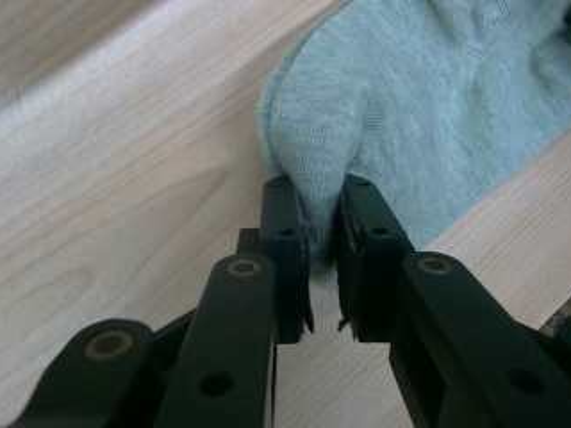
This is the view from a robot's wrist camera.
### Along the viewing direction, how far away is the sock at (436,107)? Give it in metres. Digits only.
0.117

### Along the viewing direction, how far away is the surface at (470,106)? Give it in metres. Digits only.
0.122

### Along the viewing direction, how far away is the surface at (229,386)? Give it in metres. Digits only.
0.054

